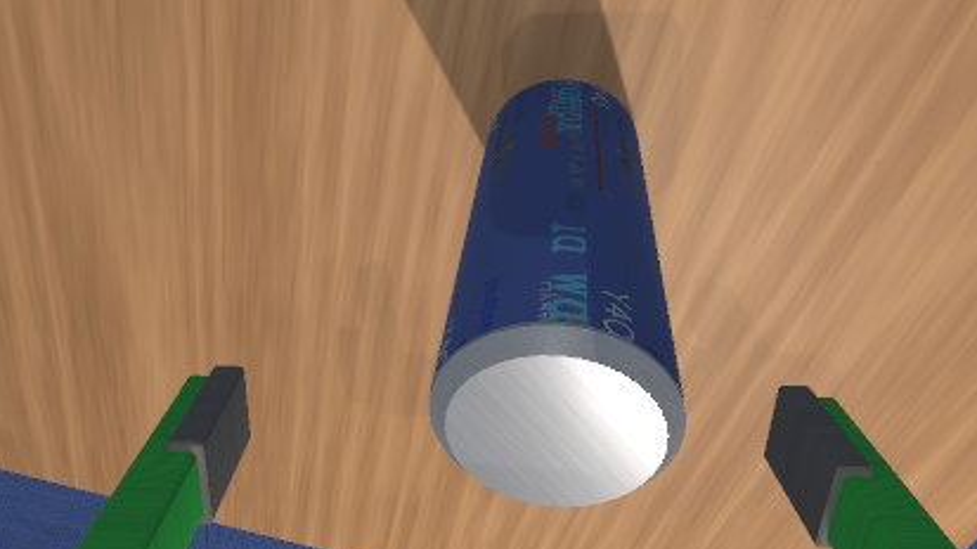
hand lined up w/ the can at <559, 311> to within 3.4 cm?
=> Yes.
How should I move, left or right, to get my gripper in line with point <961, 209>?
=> Right.
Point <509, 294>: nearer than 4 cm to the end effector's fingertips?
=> Yes.
